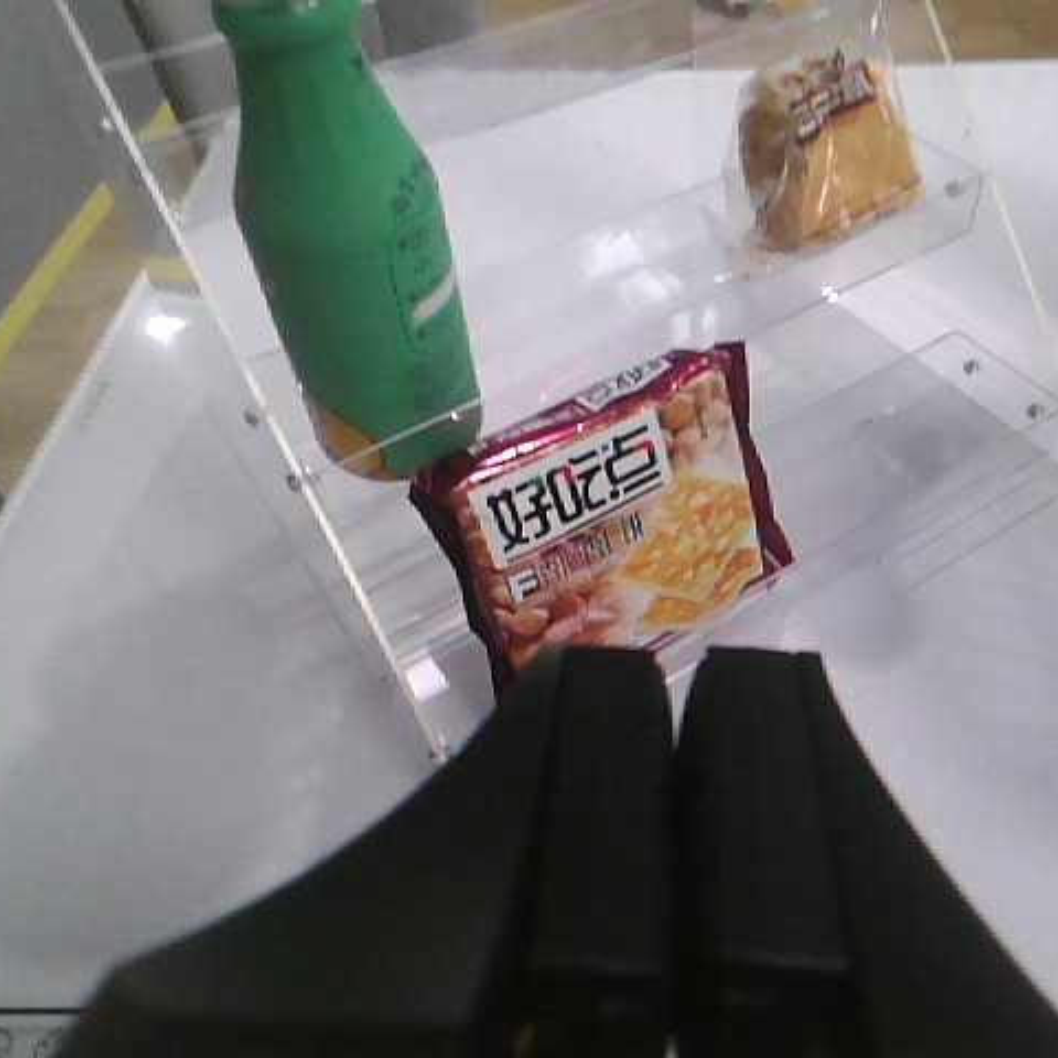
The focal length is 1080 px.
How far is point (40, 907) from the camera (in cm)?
41.1
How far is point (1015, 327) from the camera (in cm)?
63.9
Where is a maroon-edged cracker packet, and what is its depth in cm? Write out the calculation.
Location: (607, 519)
Opposite edges: (464, 591), (756, 457)
Size in the image = √((756 − 464)² + (591 − 457)²) = 321 px
Real size ≈ 13.6 cm
Depth = focal length × real size ÷ size in the image = 1080 × 13.6 ÷ 321 = 45.8 cm
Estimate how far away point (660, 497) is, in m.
0.428
